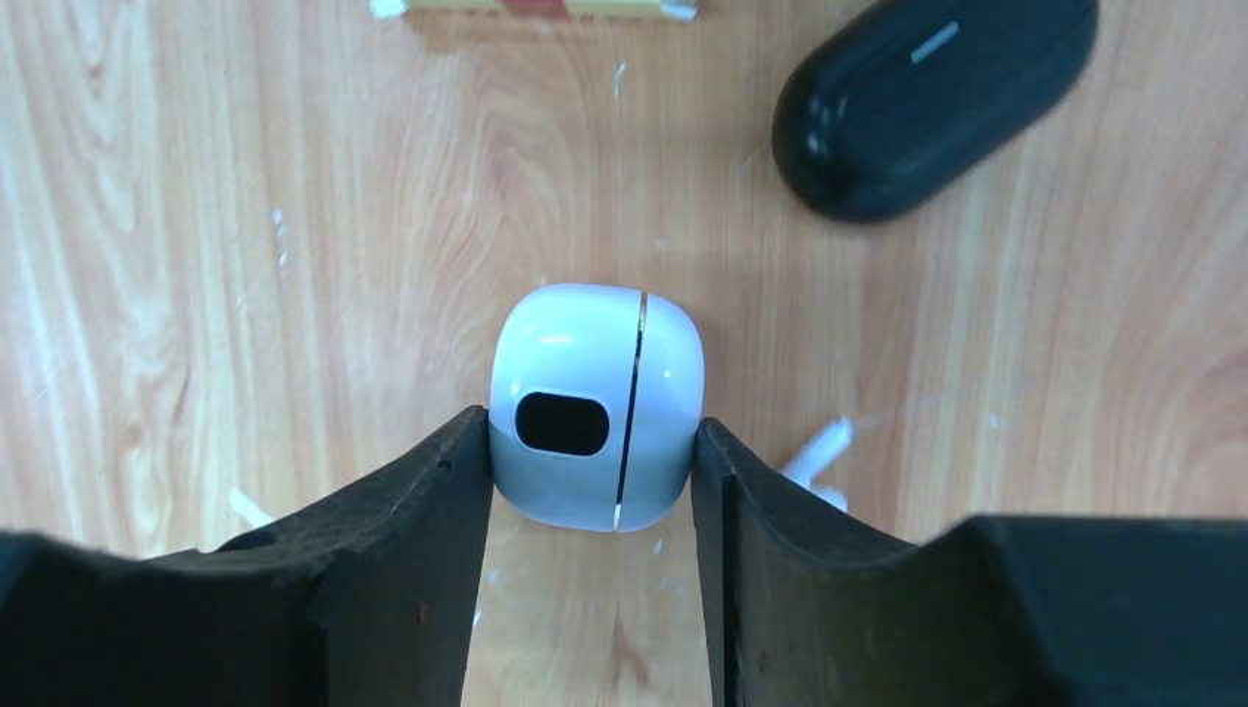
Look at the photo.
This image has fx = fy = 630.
The white charging case at 599,367 has a width of 0.043 metres.
Judging by eye, the white charging case at 599,367 is 0.123 metres from the camera.
The estimated depth of the black oval case at 938,74 from the camera is 0.118 metres.
